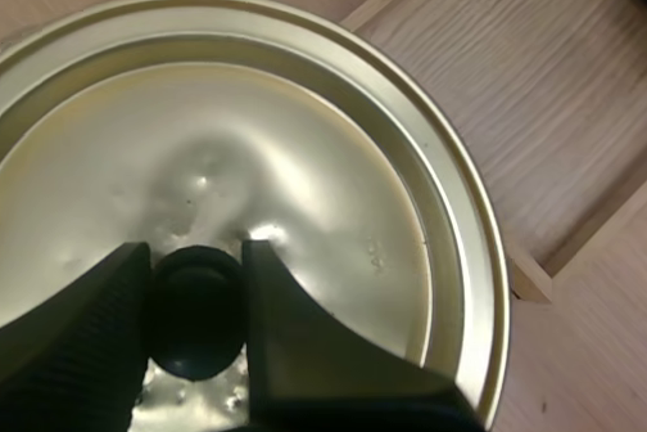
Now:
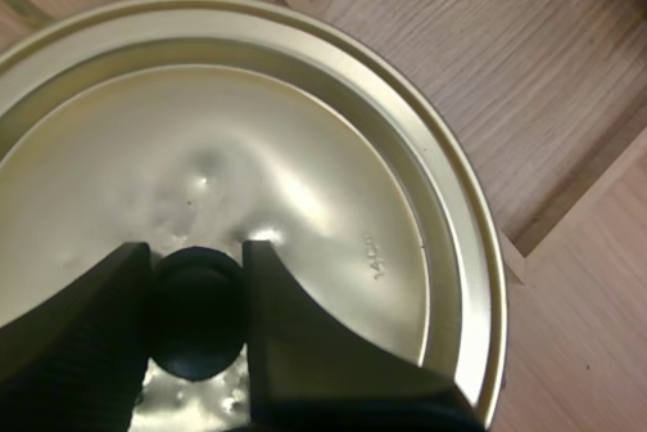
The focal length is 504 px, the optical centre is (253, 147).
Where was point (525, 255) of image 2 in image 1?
[552, 275]
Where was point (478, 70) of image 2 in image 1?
[500, 104]
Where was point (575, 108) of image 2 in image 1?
[601, 137]
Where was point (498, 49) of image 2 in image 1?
[519, 85]
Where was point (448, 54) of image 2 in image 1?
[470, 91]
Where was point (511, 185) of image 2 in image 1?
[538, 211]
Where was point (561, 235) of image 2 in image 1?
[589, 257]
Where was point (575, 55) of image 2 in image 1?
[598, 88]
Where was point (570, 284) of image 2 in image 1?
[608, 308]
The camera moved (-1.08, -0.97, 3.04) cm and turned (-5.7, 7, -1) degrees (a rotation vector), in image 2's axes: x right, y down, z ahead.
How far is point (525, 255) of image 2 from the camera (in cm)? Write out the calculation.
In image 1: (552, 275)
Lens distortion: small
Corrected for the turn = (552, 275) rotated by (5.7, -7, 1) degrees = (468, 221)
Disparity in x = 468 - 525 = -57 px
Pixels from centre = 468 - 253 = 215 px
Depth = (focal length * move right - pixels from centre * move ahead) / disparity = (504 * (-1.08) - 215 * 3.04) / (-57) = (-544.32 - 653.6) / (-57) = -1197.92 / (-57) = 21.0 cm
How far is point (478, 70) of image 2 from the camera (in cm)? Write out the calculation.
In image 1: (500, 104)
Lens distortion: small
Corrected for the turn = (500, 104) rotated by (5.7, -7, 1) degrees = (431, 60)
Disparity in x = 431 - 478 = -47 px
Pixels from centre = 431 - 253 = 178 px
Depth = (focal length * move right - pixels from centre * move ahead) / disparity = (504 * (-1.08) - 178 * 3.04) / (-47) = (-544.32 - 541.12) / (-47) = -1085.44 / (-47) = 23.1 cm
